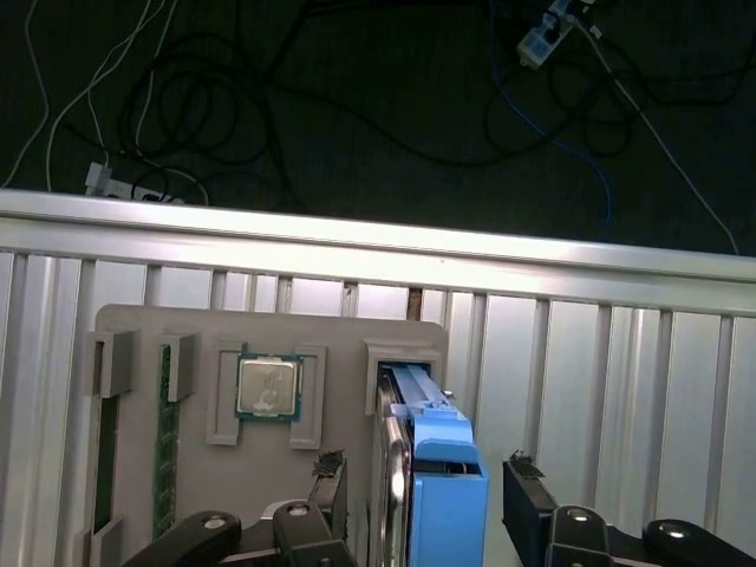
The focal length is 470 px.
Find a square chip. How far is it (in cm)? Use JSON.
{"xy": [268, 385], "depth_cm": 26.1}
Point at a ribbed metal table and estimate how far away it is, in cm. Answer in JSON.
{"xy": [591, 356], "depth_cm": 28.9}
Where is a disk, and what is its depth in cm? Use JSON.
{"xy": [443, 502], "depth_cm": 12.6}
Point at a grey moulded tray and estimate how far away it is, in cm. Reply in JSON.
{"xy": [143, 325], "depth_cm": 27.0}
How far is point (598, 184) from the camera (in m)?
1.11
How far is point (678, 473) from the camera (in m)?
0.29
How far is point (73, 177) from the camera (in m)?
1.10
